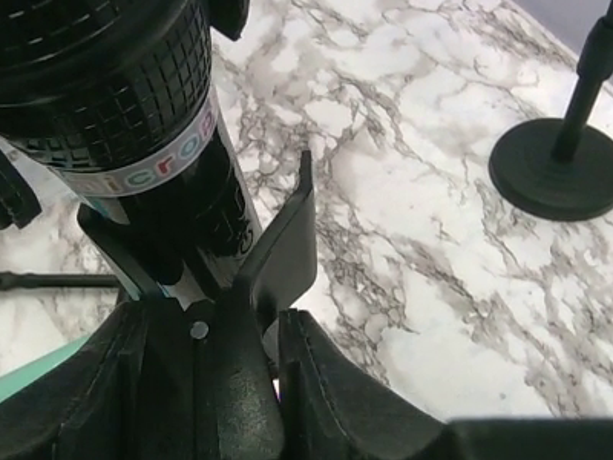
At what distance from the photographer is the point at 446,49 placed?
659 mm

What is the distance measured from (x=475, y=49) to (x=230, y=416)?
0.622m

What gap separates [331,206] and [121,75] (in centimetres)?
44.5

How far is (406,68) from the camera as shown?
0.644 metres

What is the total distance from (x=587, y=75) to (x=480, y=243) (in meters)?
0.145

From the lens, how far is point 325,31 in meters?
0.693

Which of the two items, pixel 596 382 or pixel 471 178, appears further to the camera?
pixel 471 178

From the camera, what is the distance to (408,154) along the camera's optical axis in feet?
1.873

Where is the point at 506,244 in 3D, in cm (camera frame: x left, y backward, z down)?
(-16.1, -50.4, 1.2)

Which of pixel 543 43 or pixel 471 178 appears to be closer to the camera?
pixel 471 178

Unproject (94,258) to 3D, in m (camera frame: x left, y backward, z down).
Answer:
(0.189, -0.520, 0.025)

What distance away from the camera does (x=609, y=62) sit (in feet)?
1.448

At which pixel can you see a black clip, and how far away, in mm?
[206, 408], 107 mm

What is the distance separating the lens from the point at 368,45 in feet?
2.204

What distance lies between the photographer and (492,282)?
1.586 feet

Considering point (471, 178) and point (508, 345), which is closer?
point (508, 345)

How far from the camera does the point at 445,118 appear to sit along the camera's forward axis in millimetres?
596

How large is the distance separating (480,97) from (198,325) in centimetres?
54.7
